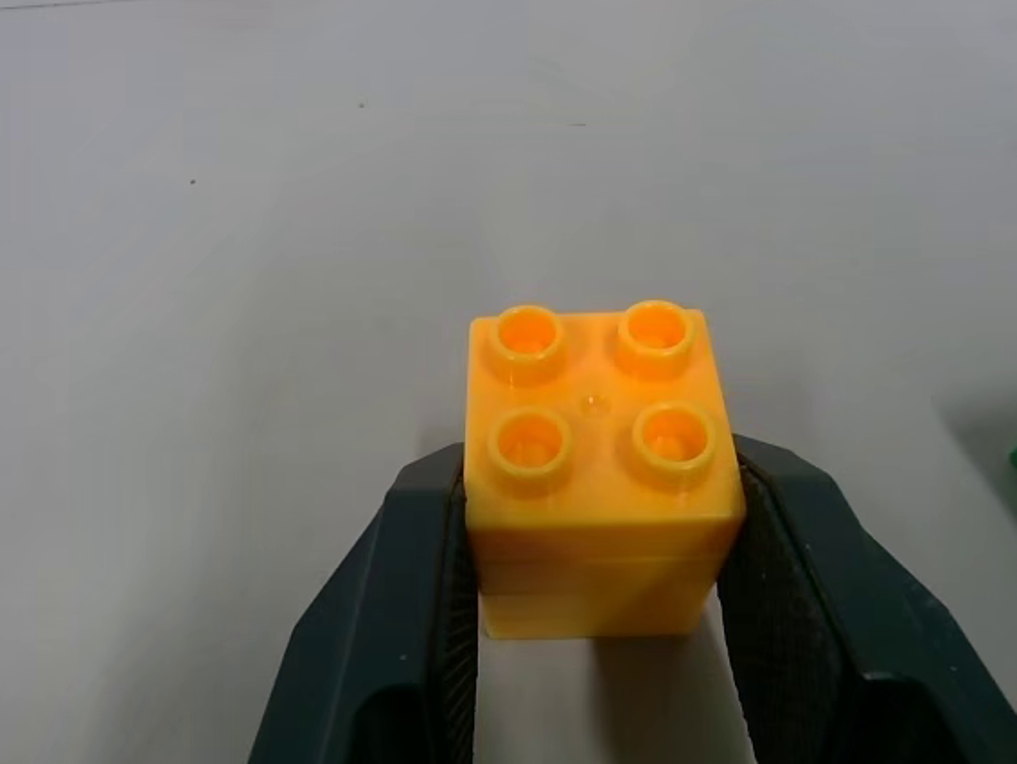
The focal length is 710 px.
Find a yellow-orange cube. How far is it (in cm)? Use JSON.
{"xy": [606, 497], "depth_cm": 7.8}
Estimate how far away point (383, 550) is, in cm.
6.9
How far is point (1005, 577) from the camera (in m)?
0.109
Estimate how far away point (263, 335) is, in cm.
14.4
